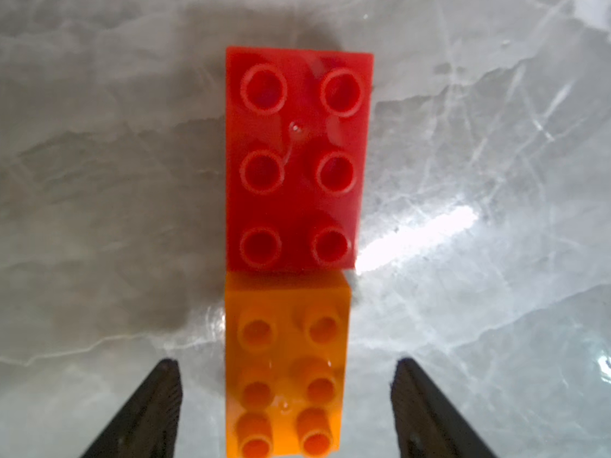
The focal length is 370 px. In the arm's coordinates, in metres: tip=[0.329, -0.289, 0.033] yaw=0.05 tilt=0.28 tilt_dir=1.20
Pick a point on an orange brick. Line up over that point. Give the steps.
Orange brick: at (285, 379)
Going straight down, the gripper lands at: (285, 383)
Gap right in the image ≈ 0.000 m
Gap up in the image ≈ 0.001 m
Image right, in the arm's axes = (cos(yaw), sin(yaw)) = (cos(0.05), sin(0.05)) = (0.999, 0.050)
Image up, in the arm's axes = (-sin(yaw), cos(yaw)) = (-0.050, 0.999)
Move = gap right × image right + gap up × image up = 0.000 × (0.999, 0.050) + 0.001 × (-0.050, 0.999) = (0.000, 0.001) m
Target = tip + move = (0.329, -0.289) + (0.000, 0.001) = (0.329, -0.288) m
Length of the move = √(0.000² + 0.001²) = 0.001 m
Lined up before moving (within 0.02 m)? 0.001 < 0.02, so yes
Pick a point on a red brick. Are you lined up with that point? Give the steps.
Red brick: at (300, 158)
Going straight down, the gripper lands at: (285, 383)
Gap right in the image ≈ 0.004 m
Gap up in the image ≈ 0.056 m
Image right, in the arm's axes = (cos(yaw), sin(yaw)) = (cos(0.05), sin(0.05)) = (0.999, 0.050)
Image up, in the arm's axes = (-sin(yaw), cos(yaw)) = (-0.050, 0.999)
Move = gap right × image right + gap up × image up = 0.004 × (0.999, 0.050) + 0.056 × (-0.050, 0.999) = (0.001, 0.056) m
Target = tip + move = (0.329, -0.289) + (0.001, 0.056) = (0.330, -0.233) m
Length of the move = √(0.001² + 0.056²) = 0.056 m
Lined up (within 0.02 m)? 0.056 ≥ 0.02, so no
